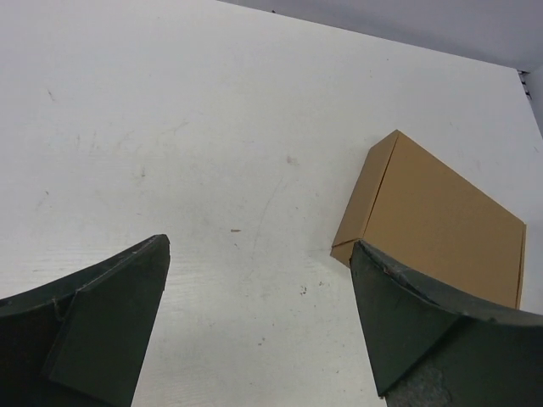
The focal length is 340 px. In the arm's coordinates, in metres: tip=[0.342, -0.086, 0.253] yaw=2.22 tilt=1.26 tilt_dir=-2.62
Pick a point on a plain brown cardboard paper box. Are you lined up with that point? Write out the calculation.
Plain brown cardboard paper box: at (411, 207)
Where the gripper would land if it went straight down: (186, 294)
Error right in the image ≈ 0.267 m
Error up in the image ≈ 0.115 m
Image right, in the arm's axes = (cos(yaw), sin(yaw)) = (cos(2.22), sin(2.22)) = (-0.605, 0.797)
Image up, in the arm's axes = (-sin(yaw), cos(yaw)) = (-0.797, -0.605)
Move = error right * image right + error up * image up = 0.267 * (-0.605, 0.797) + 0.115 * (-0.797, -0.605) = (-0.253, 0.143) m
New position = tip + move = (0.342, -0.086) + (-0.253, 0.143) = (0.089, 0.057) m
Distance to move = sqrt((-0.253)^2 + 0.143^2) = 0.291 m
Lined up (within 0.02 m)? 0.291 >= 0.02, so no
